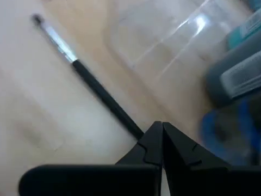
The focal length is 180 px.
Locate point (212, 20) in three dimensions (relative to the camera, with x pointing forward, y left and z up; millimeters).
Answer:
(152, -73, 69)

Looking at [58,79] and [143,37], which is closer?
[58,79]

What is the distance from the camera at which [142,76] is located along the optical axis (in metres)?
0.114

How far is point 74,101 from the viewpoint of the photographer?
0.094m

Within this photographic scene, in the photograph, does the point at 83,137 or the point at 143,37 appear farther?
the point at 143,37

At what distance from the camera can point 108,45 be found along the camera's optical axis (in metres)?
0.112

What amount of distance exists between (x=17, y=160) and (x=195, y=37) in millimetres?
140

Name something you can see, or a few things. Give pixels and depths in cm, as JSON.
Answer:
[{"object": "thin dark-handled brush", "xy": [91, 81], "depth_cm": 10.0}]

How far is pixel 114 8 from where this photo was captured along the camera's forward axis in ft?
0.405

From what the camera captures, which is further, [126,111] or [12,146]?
[126,111]

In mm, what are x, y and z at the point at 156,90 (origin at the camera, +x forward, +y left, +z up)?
(114, -17, 5)

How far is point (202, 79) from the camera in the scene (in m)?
0.129

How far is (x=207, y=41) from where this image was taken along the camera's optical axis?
0.143m

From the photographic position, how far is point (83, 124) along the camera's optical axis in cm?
9.2

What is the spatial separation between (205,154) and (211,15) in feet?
0.455

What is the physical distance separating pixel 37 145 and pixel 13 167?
1.2 centimetres

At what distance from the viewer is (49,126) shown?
87mm

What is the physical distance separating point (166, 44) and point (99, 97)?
0.065 metres
